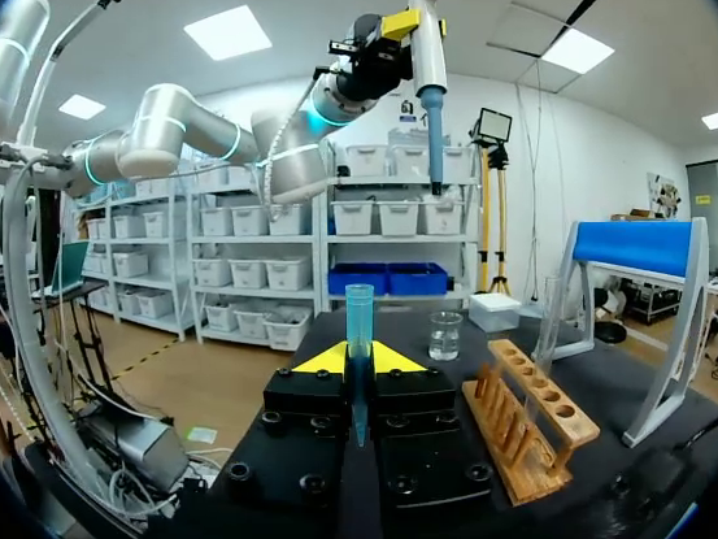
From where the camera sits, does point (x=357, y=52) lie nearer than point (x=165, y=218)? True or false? True
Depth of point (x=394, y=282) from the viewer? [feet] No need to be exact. 6 ft
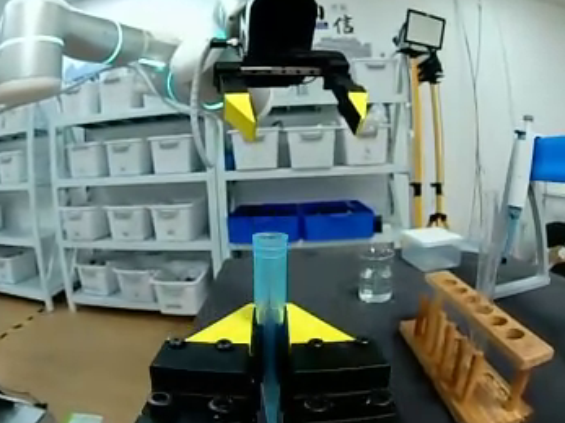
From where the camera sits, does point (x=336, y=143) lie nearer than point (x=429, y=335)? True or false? False
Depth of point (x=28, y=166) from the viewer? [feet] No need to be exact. 6 ft
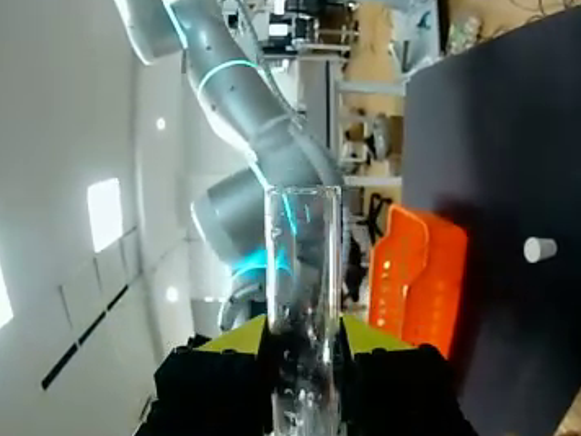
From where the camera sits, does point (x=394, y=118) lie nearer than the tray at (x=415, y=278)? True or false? False
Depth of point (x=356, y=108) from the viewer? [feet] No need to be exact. 13 ft
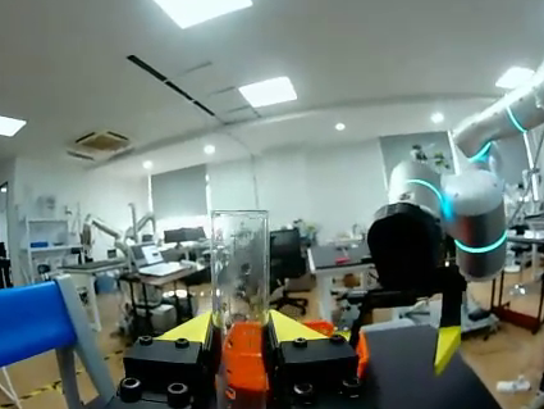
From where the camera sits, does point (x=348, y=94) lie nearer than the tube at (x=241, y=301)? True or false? False
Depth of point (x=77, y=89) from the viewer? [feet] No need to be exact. 7 ft
